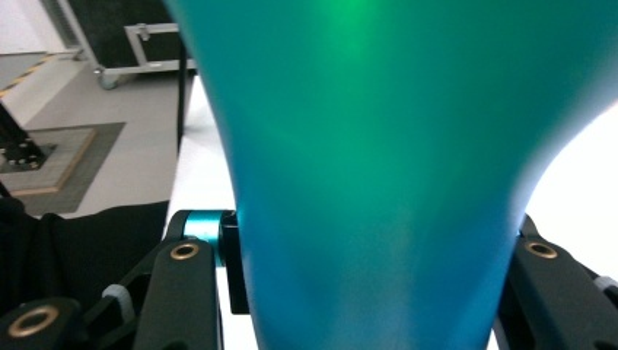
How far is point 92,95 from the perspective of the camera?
73.02 inches

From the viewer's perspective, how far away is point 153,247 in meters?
0.342

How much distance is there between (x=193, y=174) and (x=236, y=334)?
0.572 ft

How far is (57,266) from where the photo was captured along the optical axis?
0.313 meters

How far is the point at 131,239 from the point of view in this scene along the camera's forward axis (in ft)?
1.144

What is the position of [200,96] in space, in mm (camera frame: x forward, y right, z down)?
(452, -154, -111)

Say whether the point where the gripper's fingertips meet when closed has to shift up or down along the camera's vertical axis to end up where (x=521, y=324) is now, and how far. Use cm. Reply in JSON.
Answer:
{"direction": "down", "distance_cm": 2.6}

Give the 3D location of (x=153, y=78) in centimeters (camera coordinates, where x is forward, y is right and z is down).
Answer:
(200.5, -98.4, -61.4)

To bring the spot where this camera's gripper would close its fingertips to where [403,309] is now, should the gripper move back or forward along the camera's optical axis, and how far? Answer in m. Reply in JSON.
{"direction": "back", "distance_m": 0.054}

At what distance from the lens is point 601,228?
0.255 metres

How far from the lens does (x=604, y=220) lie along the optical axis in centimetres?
26.0

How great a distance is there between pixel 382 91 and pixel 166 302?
0.171 feet

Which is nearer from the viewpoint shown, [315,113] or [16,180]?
[315,113]

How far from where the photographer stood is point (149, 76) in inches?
79.51

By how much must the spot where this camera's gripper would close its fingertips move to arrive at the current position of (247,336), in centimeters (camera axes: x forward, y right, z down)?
(9.1, -4.8, 9.8)

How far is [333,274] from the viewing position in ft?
0.184

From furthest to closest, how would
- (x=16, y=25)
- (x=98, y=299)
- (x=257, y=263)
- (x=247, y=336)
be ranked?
(x=16, y=25) > (x=98, y=299) > (x=247, y=336) > (x=257, y=263)

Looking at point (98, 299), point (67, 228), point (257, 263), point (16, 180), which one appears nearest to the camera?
point (257, 263)

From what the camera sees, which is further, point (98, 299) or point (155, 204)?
point (155, 204)

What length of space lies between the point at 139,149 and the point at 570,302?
1.608 meters

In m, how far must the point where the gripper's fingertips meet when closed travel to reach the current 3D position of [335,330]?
0.055

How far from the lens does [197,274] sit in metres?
0.065

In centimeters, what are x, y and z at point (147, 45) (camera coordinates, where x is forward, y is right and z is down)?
(180.1, -91.8, -73.6)

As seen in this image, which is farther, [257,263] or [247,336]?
[247,336]

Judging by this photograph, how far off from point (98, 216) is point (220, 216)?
383 millimetres

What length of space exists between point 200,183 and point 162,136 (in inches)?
53.06

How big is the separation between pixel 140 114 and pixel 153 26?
50.7 cm
